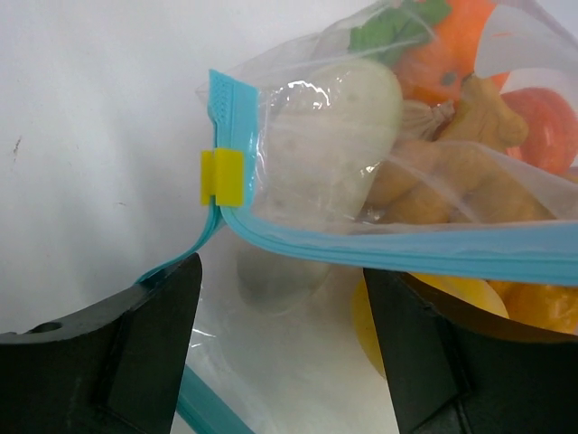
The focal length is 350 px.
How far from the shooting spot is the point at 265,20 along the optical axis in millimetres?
232

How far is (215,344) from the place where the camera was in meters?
0.162

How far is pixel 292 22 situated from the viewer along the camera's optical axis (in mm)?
240

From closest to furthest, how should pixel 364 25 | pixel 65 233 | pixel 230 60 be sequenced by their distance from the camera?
pixel 65 233 < pixel 230 60 < pixel 364 25

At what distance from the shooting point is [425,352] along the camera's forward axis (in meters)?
0.089

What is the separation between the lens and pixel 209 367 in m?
0.158

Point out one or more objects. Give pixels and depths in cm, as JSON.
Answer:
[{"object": "yellow slider", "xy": [221, 176], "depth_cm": 9.4}, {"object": "fake food", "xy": [339, 117], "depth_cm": 18.4}]

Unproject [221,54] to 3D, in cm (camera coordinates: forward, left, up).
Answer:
(21.2, 4.2, 10.0)

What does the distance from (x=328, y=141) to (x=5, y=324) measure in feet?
0.530

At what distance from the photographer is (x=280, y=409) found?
6.41 inches

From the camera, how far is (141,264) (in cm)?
16.1

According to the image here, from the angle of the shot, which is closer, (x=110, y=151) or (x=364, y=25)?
(x=110, y=151)

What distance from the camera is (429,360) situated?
0.287 ft

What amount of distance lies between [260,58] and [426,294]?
181 mm

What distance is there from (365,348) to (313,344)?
2.7 cm

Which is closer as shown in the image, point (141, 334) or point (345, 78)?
point (141, 334)

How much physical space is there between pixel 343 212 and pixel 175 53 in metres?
0.133

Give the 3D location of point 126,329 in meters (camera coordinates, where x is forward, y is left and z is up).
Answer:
(0.081, 0.038, -0.025)
